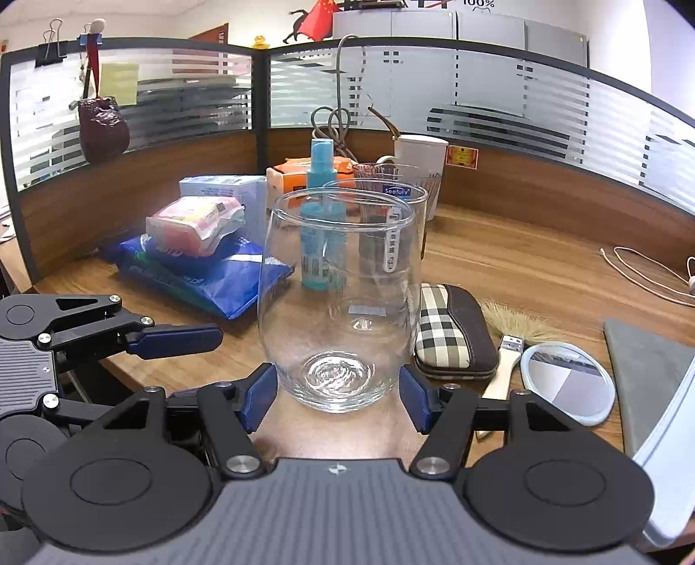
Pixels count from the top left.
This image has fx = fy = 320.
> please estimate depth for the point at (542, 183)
That's 51.1 cm.
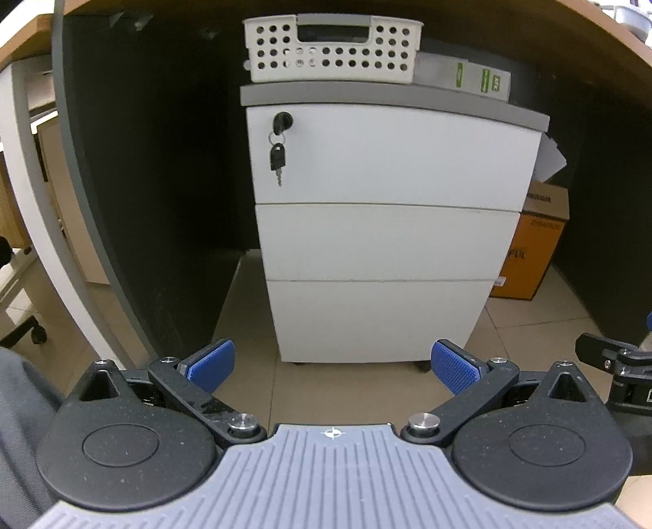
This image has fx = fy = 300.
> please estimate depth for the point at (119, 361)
That's 47.1 cm.
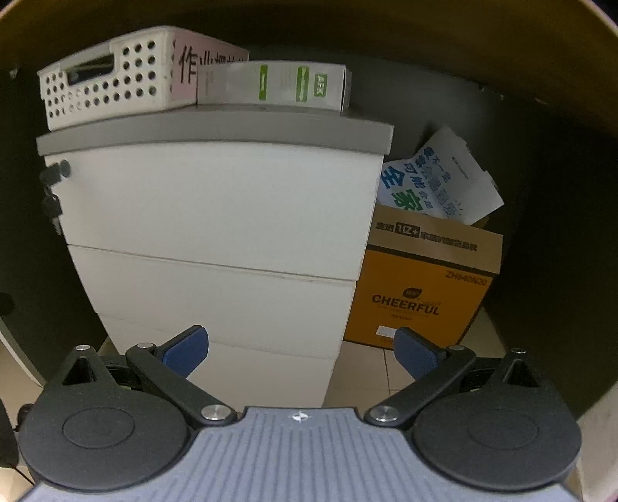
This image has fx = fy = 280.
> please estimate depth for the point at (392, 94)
That's 59.0 cm.
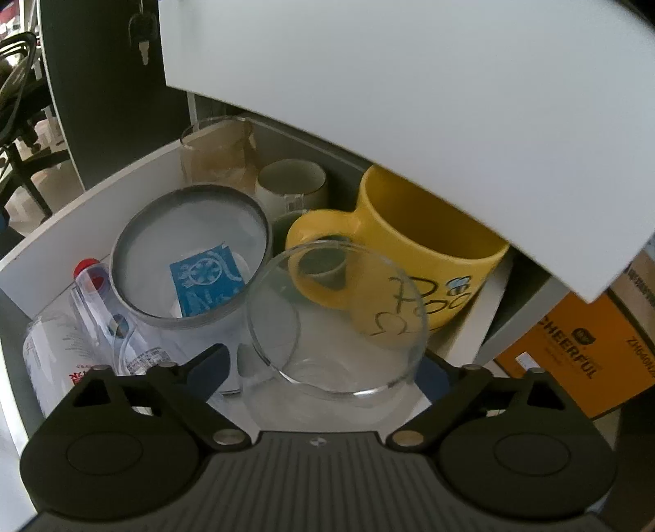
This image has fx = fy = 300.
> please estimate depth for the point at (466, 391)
That's 7.4 cm.
